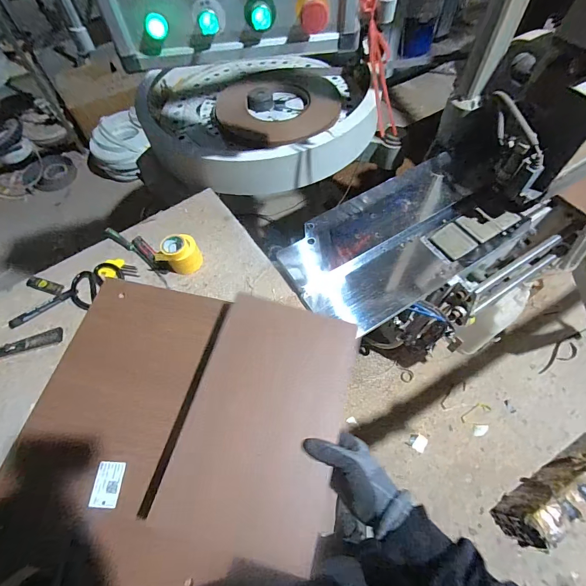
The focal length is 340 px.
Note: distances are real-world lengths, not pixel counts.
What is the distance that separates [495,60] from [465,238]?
0.348m

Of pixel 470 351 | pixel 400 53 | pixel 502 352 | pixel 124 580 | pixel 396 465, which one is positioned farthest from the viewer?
pixel 400 53

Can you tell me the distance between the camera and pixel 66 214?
2.129 metres

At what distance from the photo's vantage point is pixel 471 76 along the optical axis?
70.5 centimetres

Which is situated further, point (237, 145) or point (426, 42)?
point (426, 42)

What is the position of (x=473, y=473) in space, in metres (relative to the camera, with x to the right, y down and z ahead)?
(0.714, 0.716, 1.349)

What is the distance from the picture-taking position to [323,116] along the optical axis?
90.3 cm

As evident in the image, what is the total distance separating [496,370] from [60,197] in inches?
103.01

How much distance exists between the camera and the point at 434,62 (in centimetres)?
231.8

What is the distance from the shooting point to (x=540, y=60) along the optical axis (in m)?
0.667

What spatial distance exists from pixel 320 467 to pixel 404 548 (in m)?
0.136

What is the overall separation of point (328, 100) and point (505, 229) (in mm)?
568

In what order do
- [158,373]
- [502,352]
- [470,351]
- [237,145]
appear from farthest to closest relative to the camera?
[502,352]
[470,351]
[237,145]
[158,373]

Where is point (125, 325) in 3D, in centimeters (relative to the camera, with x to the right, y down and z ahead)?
(-31.2, 6.1, 63.6)

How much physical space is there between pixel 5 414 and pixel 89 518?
275 mm

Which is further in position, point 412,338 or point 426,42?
point 426,42

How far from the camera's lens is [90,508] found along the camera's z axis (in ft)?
1.639

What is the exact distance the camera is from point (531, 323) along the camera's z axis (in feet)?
5.388

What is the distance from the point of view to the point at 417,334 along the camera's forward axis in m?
0.954

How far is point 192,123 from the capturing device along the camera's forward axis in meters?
0.955

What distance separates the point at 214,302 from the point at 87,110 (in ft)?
6.846

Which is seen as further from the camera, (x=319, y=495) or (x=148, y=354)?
(x=148, y=354)

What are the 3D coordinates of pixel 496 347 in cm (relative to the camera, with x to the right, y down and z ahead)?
(94.4, 25.3, 157.7)
